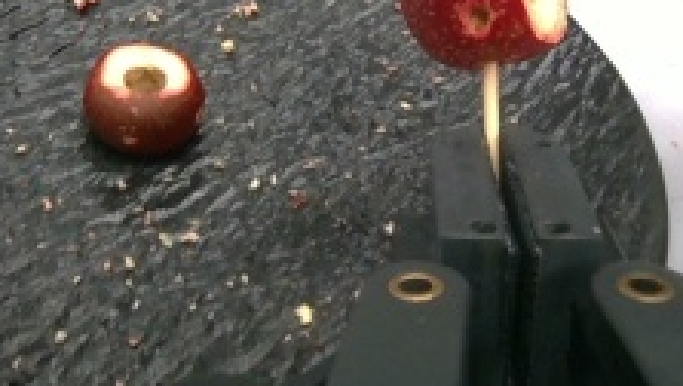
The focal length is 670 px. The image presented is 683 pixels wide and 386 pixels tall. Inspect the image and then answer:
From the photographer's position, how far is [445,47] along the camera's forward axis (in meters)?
0.086

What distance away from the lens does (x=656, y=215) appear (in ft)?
0.587

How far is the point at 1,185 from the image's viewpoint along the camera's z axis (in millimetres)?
167

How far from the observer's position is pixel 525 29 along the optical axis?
0.080 m

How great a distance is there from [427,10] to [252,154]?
112 mm

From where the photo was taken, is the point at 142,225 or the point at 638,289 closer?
the point at 638,289

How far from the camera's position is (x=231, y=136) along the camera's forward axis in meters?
0.192

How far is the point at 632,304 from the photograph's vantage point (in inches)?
2.50

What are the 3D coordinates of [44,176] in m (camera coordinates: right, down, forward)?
(-0.072, -0.005, 0.173)

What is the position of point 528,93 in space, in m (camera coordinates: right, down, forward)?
(0.062, -0.033, 0.213)

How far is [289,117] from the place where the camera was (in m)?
0.200

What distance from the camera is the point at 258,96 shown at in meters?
0.202

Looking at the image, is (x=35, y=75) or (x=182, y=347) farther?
(x=35, y=75)

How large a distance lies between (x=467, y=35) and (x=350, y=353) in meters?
0.043

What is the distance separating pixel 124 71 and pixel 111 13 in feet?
0.133

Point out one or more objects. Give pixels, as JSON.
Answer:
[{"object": "thin wooden skewer", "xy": [491, 102]}]

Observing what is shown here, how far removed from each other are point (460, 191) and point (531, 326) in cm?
1.9

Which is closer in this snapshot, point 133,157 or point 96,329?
point 96,329
